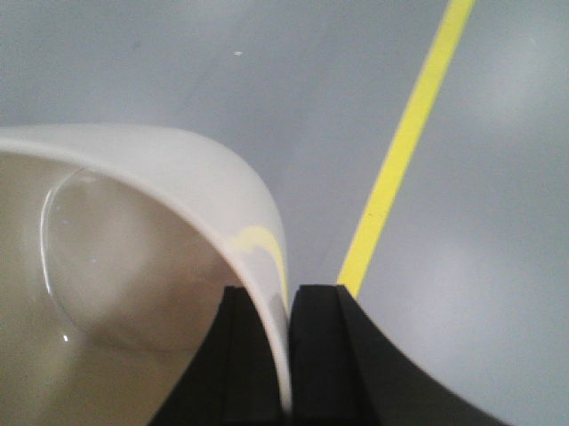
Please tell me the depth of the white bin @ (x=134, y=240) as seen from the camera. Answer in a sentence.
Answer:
It's roughly 6.8 inches from the lens.
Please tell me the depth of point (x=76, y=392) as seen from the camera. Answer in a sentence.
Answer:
It's roughly 6.8 inches from the lens.
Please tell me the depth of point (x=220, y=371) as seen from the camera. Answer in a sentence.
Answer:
It's roughly 3.1 inches from the lens.
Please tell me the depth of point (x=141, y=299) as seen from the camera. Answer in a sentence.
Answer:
It's roughly 6.9 inches from the lens.
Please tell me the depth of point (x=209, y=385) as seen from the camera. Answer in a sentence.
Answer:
It's roughly 2.9 inches from the lens.
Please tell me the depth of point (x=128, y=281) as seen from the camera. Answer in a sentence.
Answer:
It's roughly 6.9 inches from the lens.
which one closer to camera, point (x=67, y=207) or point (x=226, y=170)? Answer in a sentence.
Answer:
It's point (x=226, y=170).
